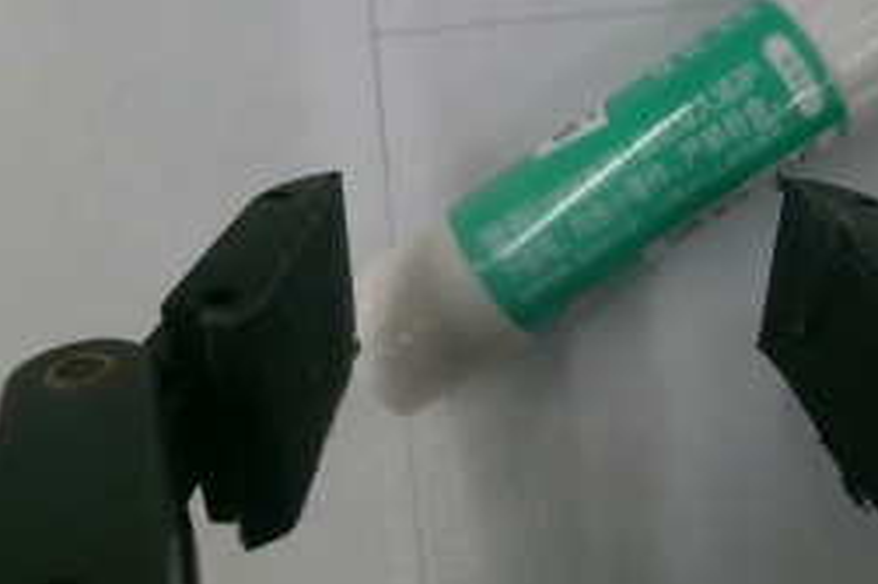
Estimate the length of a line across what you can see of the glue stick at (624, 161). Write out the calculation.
True span ≈ 2.3 cm
Opposite edges: (591, 109), (674, 239)
Span in the image = sqrt((674 - 591)^2 + (239 - 109)^2) = 154 px
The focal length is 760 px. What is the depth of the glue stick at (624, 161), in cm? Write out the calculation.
Depth = focal length * true span / span in the image = 760 * 2.3 / 154 = 11.4 cm
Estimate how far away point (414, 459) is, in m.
0.147
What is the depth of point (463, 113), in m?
0.133
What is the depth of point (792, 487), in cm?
13.9
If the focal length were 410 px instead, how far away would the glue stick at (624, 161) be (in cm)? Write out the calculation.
Depth = focal length * true span / span in the image = 410 * 2.3 / 154 = 6.1 cm
